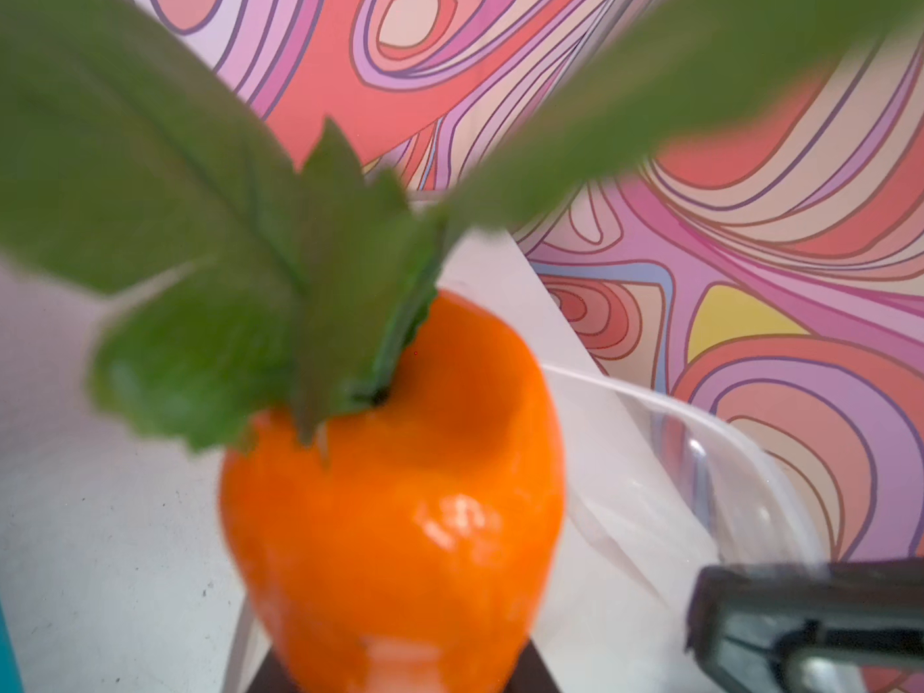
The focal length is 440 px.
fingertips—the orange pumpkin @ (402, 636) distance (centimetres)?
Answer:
Something like 4.1 cm.
